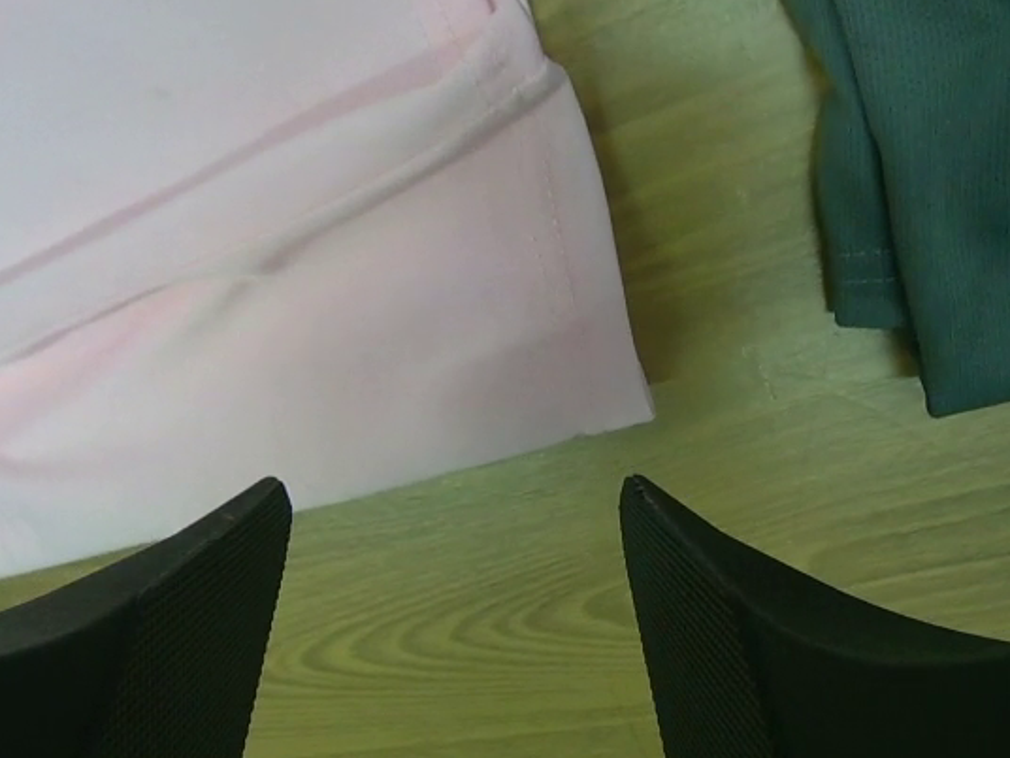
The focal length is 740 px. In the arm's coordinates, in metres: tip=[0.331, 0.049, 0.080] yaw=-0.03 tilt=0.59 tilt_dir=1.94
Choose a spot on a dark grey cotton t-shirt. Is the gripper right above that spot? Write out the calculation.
Dark grey cotton t-shirt: pixel (946, 168)
Where the gripper would land: (514, 395)
Gap right in the image ≈ 0.092 m
Gap up in the image ≈ 0.061 m
Image right, in the arm's axes = (cos(yaw), sin(yaw)) = (cos(-0.03), sin(-0.03)) = (1.000, -0.030)
Image up, in the arm's axes = (-sin(yaw), cos(yaw)) = (0.030, 1.000)
Move = gap right × image right + gap up × image up = 0.092 × (1.000, -0.030) + 0.061 × (0.030, 1.000) = (0.094, 0.058) m
New position = tip + move = (0.331, 0.049) + (0.094, 0.058) = (0.425, 0.107) m
Distance to move = √(0.094² + 0.058²) = 0.110 m
Lined up (within 0.02 m)? 0.110 ≥ 0.02, so no
